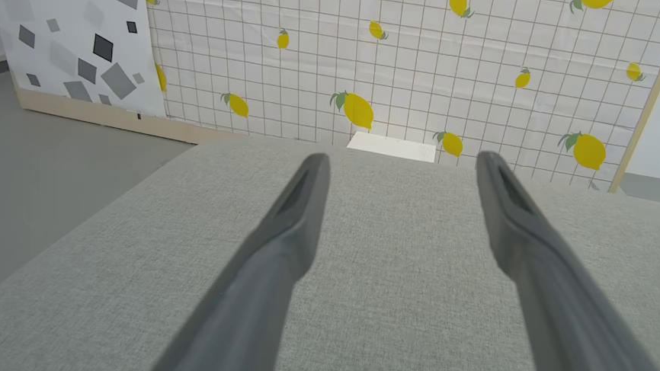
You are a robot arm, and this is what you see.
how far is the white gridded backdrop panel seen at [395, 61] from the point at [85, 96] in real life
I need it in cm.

99 centimetres

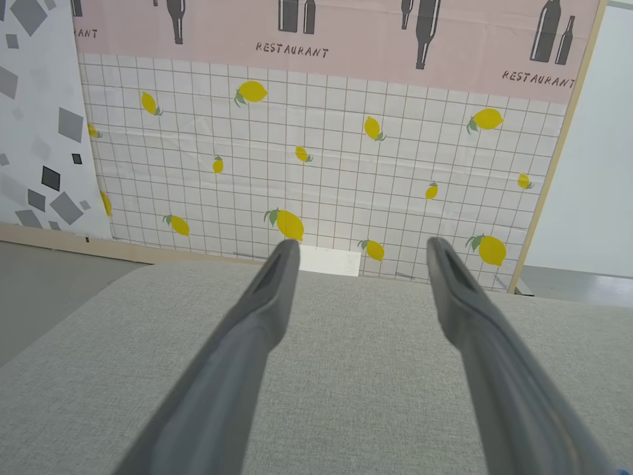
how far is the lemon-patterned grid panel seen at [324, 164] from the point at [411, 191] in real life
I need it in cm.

25 centimetres

